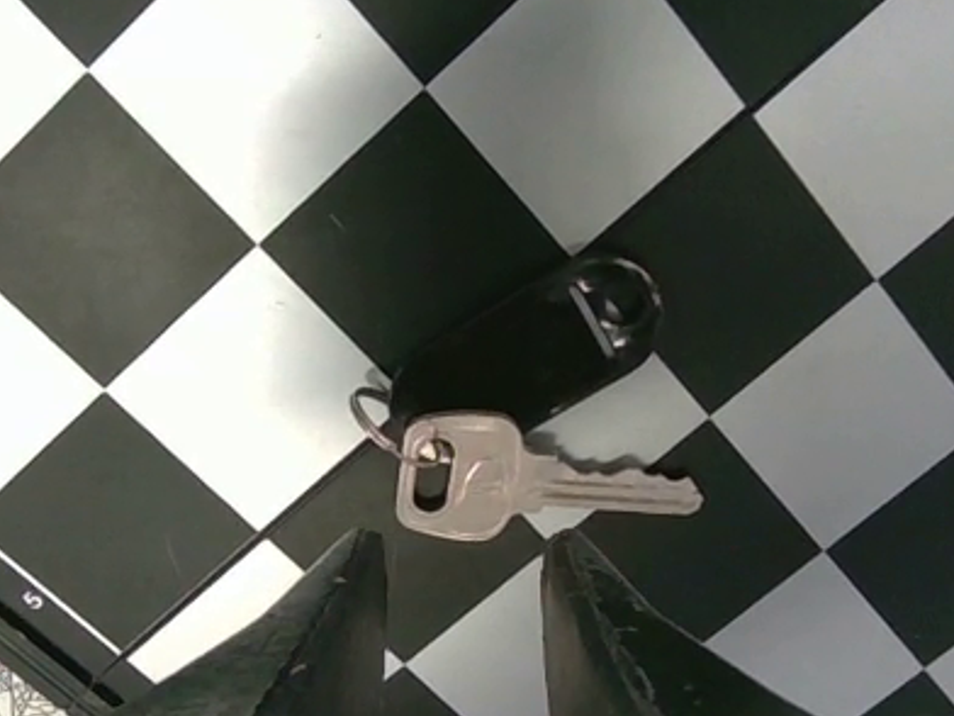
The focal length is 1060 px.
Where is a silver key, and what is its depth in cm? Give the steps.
Pixel: (504, 480)
Edges: (402, 469), (702, 500)
Apparent span = sqrt((702 - 402)**2 + (500 - 469)**2) = 302 px
Real span ~ 5.3 cm
Depth = focal length * real span / apparent span = 1060 * 5.3 / 302 = 18.6 cm
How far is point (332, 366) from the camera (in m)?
0.174
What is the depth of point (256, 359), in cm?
17.3
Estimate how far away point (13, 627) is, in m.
0.186
